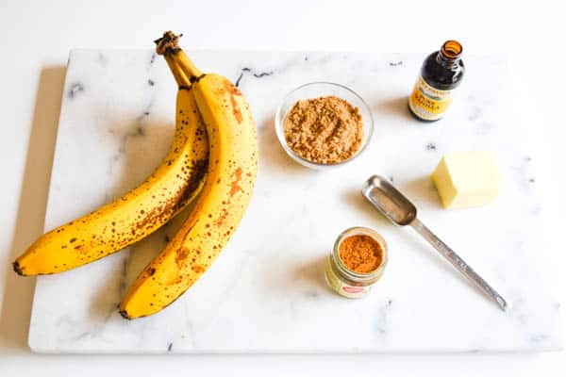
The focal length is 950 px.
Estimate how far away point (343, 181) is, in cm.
69.1
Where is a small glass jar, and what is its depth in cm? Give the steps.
Position in the image: (349, 276)
Opposite edges: (341, 295), (369, 228)
Size in the image = sqrt((369 - 341)**2 + (295 - 228)**2) = 73 px
Actual size ~ 4.8 cm
Depth = focal length * actual size / size in the image = 950 * 4.8 / 73 = 62.5 cm
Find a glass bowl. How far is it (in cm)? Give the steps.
Position in the image: (323, 92)
Opposite edges: (275, 118), (371, 115)
Size in the image = sqrt((371 - 275)**2 + (118 - 115)**2) = 96 px
Actual size ~ 7.1 cm
Depth = focal length * actual size / size in the image = 950 * 7.1 / 96 = 70.3 cm
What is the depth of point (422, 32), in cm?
77.0
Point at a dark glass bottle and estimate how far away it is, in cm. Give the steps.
Position in the image: (437, 82)
Opposite edges: (420, 120), (457, 41)
Size in the image = sqrt((457 - 420)**2 + (120 - 41)**2) = 87 px
Actual size ~ 6.1 cm
Depth = focal length * actual size / size in the image = 950 * 6.1 / 87 = 66.6 cm
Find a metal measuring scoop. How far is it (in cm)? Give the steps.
Position in the image: (408, 217)
Opposite edges: (367, 181), (505, 305)
Size in the image = sqrt((505 - 367)**2 + (305 - 181)**2) = 186 px
Actual size ~ 13.2 cm
Depth = focal length * actual size / size in the image = 950 * 13.2 / 186 = 67.4 cm
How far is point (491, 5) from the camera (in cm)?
78.5
